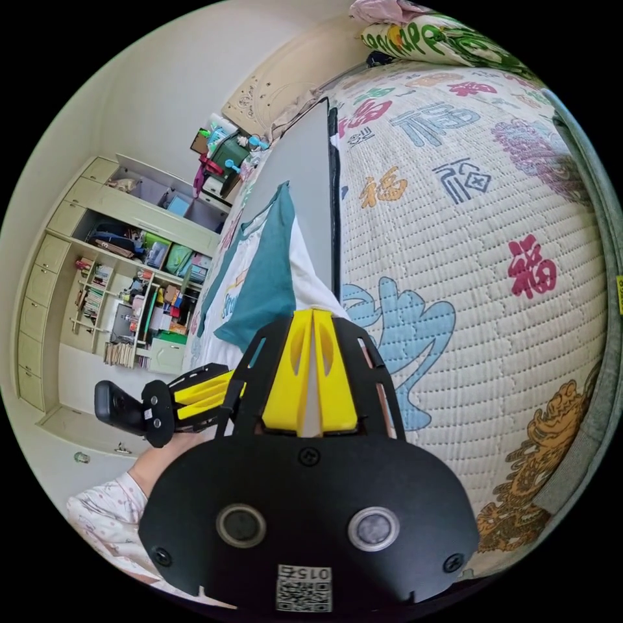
Input: How much larger is the depth of the spot at (253, 277) than that of the spot at (416, 363)?
Options: 18.1 cm | 27.0 cm
Output: 27.0 cm
Input: Judge whether the spot at (338, 225) lies more than 10 cm away from the camera.
Options: Yes | No
Output: Yes
Input: How far off is the spot at (271, 164) from whoever took this picture?
Options: 80.2 cm | 160.7 cm
Output: 80.2 cm
Input: what's the gap in depth from the spot at (402, 381) to the spot at (242, 280)
Options: 32.7 cm | 7.5 cm | 15.6 cm
Output: 32.7 cm
Input: Give me the depth of the spot at (413, 306).
Options: 18.4 cm | 27.6 cm
Output: 18.4 cm
Input: need distance the spot at (338, 225) to the spot at (271, 164)
Options: 172.3 cm | 92.1 cm | 49.3 cm | 322.2 cm
Output: 92.1 cm
